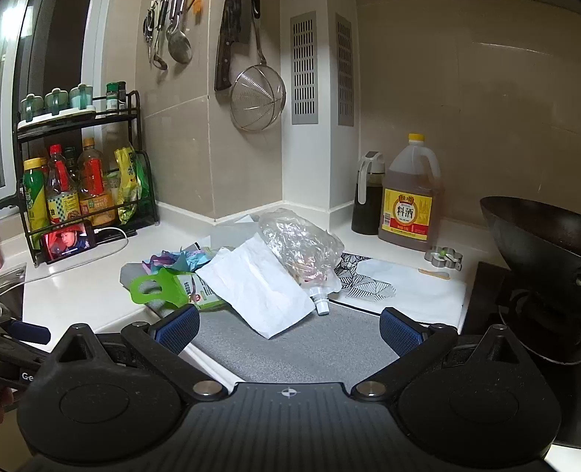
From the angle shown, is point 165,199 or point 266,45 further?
point 165,199

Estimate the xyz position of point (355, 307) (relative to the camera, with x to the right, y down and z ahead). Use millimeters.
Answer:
(92, 101, 375)

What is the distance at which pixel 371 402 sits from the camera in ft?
0.17

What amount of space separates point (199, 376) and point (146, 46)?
0.96 meters

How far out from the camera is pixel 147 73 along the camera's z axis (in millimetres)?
656

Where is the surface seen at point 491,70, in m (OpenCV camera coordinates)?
(0.463, -0.386, 0.430)

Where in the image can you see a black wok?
(537, 239)

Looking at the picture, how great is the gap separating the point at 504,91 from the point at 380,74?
32.7 cm

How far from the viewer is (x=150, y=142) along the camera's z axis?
72.6 cm

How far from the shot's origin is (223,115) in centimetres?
54.8

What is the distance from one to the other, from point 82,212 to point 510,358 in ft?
2.79

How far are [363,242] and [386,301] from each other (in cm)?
26.3

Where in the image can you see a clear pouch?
(300, 251)

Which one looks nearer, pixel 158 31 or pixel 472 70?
pixel 472 70

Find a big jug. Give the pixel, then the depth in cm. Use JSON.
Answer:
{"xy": [411, 202], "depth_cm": 55.6}

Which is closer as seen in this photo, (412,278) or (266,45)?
(412,278)

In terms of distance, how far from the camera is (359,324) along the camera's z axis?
1.115 ft

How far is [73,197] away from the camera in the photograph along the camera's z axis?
22.61 inches

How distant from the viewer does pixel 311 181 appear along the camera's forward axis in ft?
2.24

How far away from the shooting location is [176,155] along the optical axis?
64.3cm
